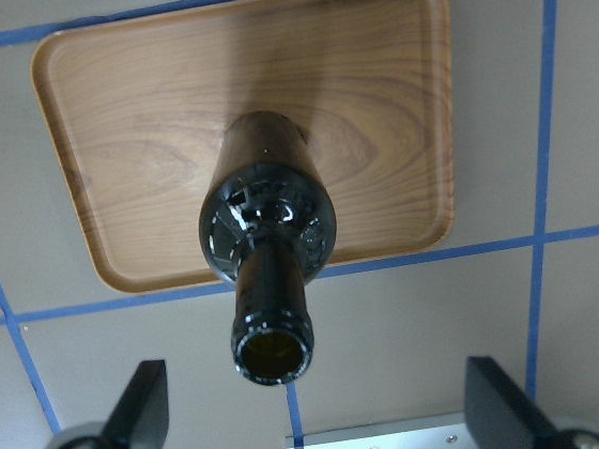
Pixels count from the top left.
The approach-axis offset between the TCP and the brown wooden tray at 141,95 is 23 cm.
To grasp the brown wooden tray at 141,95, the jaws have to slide left.
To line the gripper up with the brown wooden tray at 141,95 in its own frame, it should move 12 cm to the left and 11 cm up.
